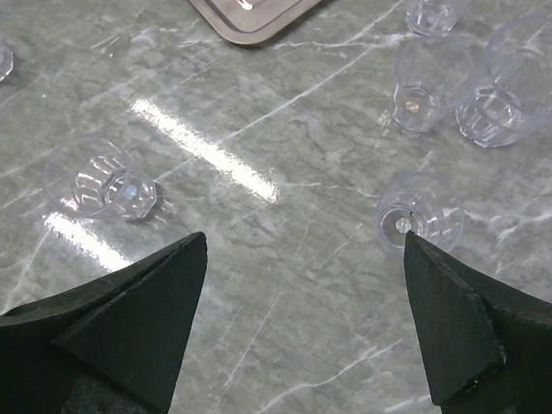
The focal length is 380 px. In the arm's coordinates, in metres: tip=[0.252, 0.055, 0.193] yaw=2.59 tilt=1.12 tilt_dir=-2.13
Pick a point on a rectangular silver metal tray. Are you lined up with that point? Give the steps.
Rectangular silver metal tray: at (247, 1)
Going straight down, the gripper lands at: (311, 268)
Gap right in the image: about -0.067 m
Gap up in the image: about 0.270 m
Image right, in the arm's axes = (cos(yaw), sin(yaw)) = (cos(2.59), sin(2.59)) = (-0.852, 0.524)
Image up, in the arm's axes = (-sin(yaw), cos(yaw)) = (-0.524, -0.852)
Move = gap right * image right + gap up * image up = -0.067 * (-0.852, 0.524) + 0.270 * (-0.524, -0.852) = (-0.084, -0.265) m
Goal = tip + move = (0.252, 0.055) + (-0.084, -0.265) = (0.168, -0.210) m
Length of the move = sqrt((-0.084)^2 + (-0.265)^2) = 0.278 m
Lined up (within 0.02 m)? 0.278 >= 0.02, so no
